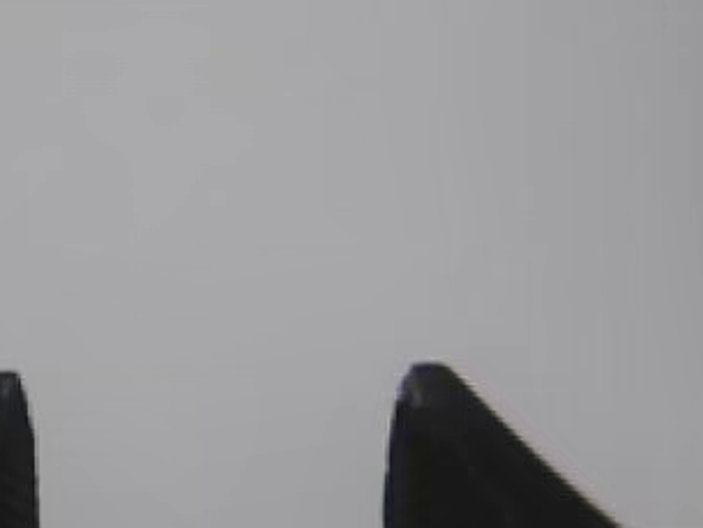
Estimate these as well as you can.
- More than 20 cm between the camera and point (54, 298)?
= Yes.
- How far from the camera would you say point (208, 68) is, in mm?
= 439
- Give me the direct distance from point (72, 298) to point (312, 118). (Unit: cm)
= 11.3
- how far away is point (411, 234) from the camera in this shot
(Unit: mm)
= 399
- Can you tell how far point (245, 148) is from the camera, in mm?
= 418
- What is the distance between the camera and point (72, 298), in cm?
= 38.3
